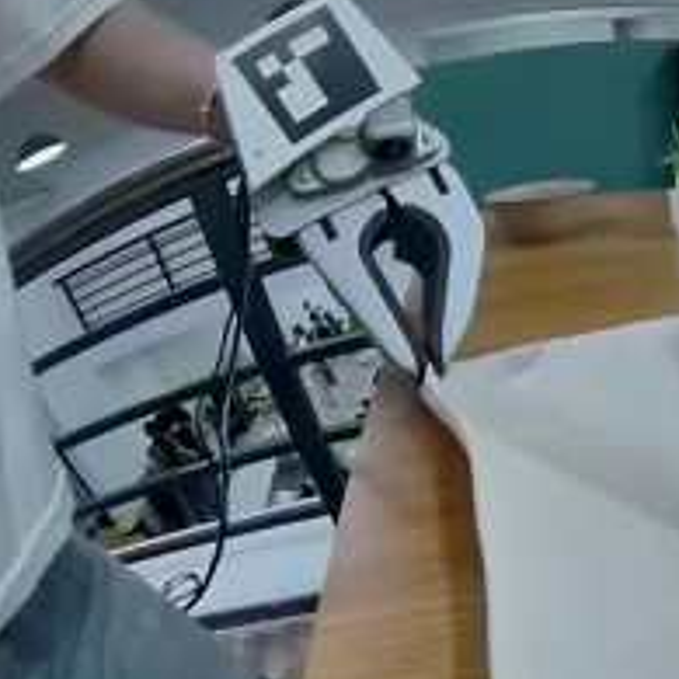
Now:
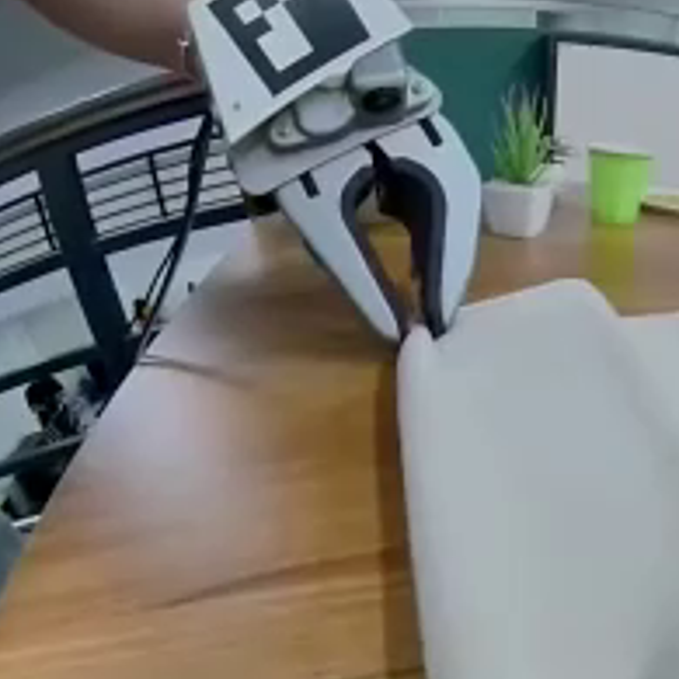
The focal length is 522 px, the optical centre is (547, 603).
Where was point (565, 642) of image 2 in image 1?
out of view
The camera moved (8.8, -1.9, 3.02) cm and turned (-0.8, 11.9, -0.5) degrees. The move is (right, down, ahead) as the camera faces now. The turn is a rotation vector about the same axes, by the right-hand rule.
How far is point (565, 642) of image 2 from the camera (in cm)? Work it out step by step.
In image 1: out of view, so can't triangulate
Depth: about 14.6 cm
